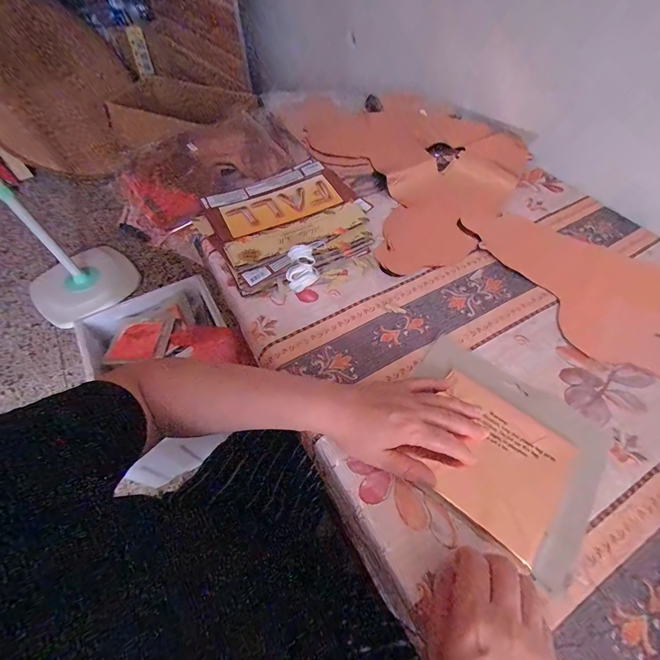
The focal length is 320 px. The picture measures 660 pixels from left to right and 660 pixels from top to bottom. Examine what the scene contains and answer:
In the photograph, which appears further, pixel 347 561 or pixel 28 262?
pixel 28 262

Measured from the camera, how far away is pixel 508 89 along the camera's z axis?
1.989ft

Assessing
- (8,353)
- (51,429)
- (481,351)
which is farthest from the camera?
(8,353)

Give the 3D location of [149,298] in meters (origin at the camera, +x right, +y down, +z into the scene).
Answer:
(-0.528, -0.093, 0.945)

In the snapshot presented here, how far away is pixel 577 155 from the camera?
0.602 metres

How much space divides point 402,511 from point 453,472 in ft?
0.200

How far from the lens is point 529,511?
0.950ft

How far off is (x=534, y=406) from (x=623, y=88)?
1.920 feet

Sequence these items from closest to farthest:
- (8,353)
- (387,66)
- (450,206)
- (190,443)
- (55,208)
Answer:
(450,206), (387,66), (190,443), (8,353), (55,208)

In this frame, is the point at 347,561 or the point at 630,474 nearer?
the point at 630,474

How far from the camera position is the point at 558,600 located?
25.7 cm

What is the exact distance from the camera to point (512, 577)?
233 mm

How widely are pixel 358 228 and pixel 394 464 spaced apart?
30.8 cm

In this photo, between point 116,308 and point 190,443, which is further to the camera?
point 116,308

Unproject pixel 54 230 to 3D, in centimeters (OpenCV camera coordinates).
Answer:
(-110.1, -39.8, 128.9)

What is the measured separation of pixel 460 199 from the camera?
1.696ft

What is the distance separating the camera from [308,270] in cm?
42.5

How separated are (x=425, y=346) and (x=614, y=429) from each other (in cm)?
20.4

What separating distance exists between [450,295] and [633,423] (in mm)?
230

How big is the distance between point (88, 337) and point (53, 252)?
1.412 ft

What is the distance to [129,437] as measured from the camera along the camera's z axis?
13.17 inches

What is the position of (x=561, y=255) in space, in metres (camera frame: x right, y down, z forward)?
(0.332, -0.108, 0.465)

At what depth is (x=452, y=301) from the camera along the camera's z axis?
42.4cm
